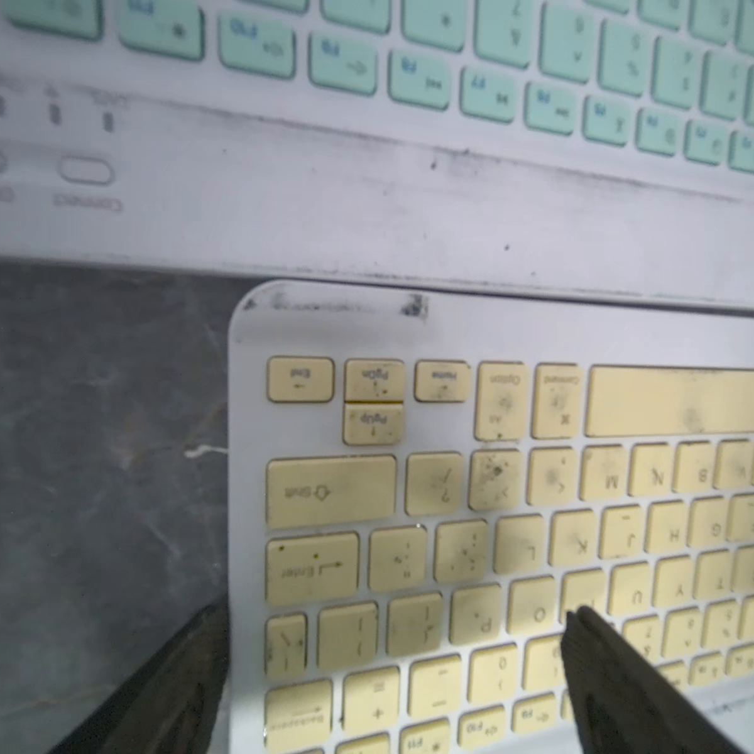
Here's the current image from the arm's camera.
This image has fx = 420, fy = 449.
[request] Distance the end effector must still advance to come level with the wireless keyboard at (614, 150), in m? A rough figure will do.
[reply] 0.06 m
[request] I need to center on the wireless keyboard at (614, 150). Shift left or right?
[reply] right
